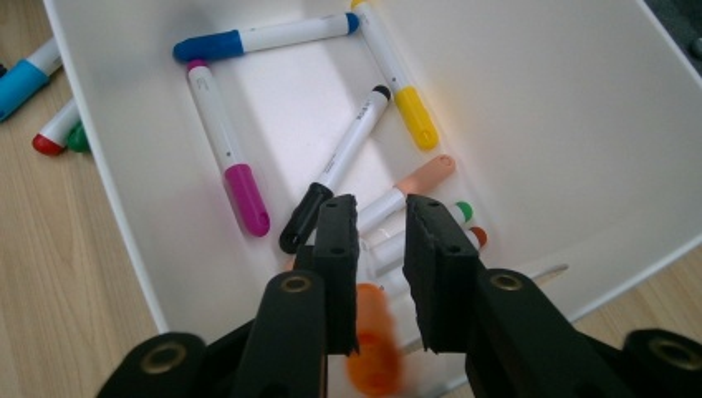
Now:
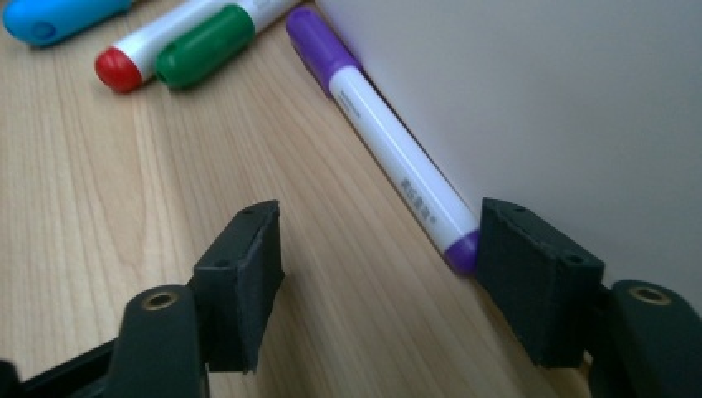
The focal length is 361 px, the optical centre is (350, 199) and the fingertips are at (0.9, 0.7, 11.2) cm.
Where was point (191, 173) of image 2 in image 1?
[94, 208]
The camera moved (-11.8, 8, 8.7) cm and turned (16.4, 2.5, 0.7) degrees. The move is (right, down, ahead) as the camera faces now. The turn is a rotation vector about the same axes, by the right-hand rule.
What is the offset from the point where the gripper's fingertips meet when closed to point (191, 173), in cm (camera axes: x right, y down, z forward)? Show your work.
Match in image 1: (94, 208)
Lens distortion: small
Without the rotation = (94, 208) rotated by (-16.4, -2.5, -0.7) degrees = (56, 321)
Shift in y = 321 - 173 = 148 px
Pixels from centre = 321 - 199 = 122 px
Depth = (focal length * move down - pixels from centre * move ahead) / shift = (361 * 8 - 122 * 8.7) / 148 = (2888 - 1061.4) / 148 = 1826.6 / 148 = 12.3 cm
Right of the camera = (x - centre x) * depth / focal length = (191 - 350) * 12.3 / 361 = -5.4 cm
Down from the camera = (y - centre y) * depth / focal length = (173 - 199) * 12.3 / 361 = -0.9 cm
Offset = (right, down, depth) - fingertips = (-5.4, -0.9, 12.3) - (0.9, 0.7, 11.2) = (-6.3, -1.6, 1.1) cm
Between the fingers? no
